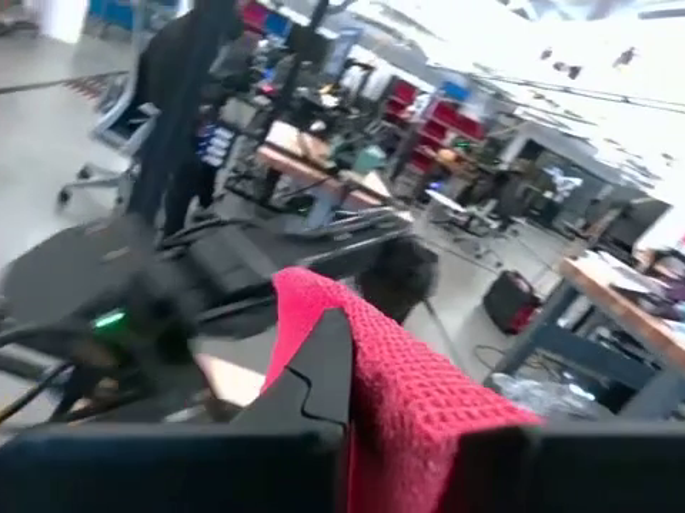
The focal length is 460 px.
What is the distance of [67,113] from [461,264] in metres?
3.739

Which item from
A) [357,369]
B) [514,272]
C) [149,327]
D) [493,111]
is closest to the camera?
[357,369]

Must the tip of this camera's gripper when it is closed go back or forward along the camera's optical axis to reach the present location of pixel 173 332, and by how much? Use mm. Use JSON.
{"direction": "forward", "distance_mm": 153}

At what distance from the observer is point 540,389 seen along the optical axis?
1.965 m

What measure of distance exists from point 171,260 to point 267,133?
6.322ft

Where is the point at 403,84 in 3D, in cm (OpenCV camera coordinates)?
(64.4, -186.2, 509.2)

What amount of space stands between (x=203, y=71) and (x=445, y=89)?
5249 millimetres

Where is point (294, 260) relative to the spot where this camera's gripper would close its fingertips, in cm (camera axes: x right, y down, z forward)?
(-3.5, -1.5, 21.8)

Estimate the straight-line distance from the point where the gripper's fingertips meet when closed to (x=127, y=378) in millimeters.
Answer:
197

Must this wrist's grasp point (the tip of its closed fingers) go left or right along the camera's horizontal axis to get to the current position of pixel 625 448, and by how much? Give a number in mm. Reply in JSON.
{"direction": "right", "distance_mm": 21}

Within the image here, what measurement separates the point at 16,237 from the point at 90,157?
1.047 metres

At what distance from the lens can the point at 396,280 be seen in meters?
0.486

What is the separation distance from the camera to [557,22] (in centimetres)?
488.9

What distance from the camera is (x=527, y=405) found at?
6.124 ft

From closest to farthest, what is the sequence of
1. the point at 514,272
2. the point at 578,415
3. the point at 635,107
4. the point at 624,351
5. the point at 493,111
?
the point at 578,415 < the point at 624,351 < the point at 514,272 < the point at 635,107 < the point at 493,111

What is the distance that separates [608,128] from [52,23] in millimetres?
5541

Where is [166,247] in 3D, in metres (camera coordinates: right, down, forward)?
(-0.115, -0.006, 0.294)

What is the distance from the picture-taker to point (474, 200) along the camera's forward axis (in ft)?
18.169

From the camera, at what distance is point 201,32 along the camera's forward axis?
438 mm

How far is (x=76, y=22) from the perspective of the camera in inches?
163.54

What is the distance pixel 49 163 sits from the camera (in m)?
2.410

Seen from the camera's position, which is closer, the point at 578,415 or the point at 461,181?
the point at 578,415

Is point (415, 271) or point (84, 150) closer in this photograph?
point (415, 271)

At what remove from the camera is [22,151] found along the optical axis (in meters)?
2.362

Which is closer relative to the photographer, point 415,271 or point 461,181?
point 415,271

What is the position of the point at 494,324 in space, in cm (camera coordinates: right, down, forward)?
(120.1, 54.1, 383.5)

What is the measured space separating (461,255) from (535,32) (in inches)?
96.61
